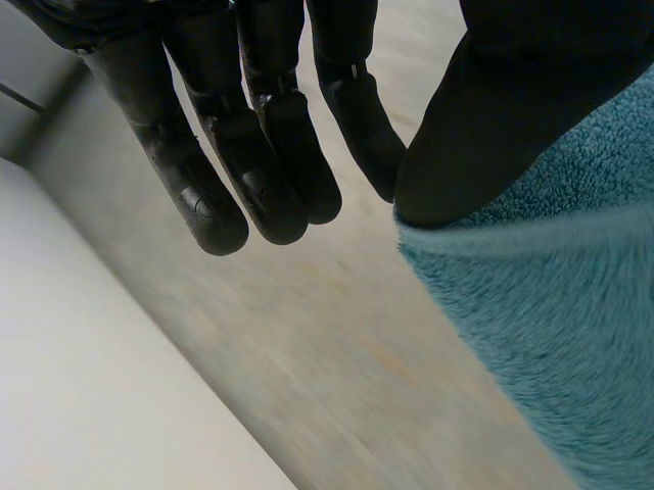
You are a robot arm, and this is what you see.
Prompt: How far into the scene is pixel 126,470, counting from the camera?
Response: About 41.5 cm

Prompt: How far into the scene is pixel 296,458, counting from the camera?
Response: About 57.2 cm

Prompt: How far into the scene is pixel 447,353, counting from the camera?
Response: About 53.4 cm

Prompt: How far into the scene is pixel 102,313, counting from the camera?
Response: About 66.8 cm

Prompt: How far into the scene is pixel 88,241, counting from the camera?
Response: About 91.1 cm

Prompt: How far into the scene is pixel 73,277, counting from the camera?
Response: About 72.1 cm

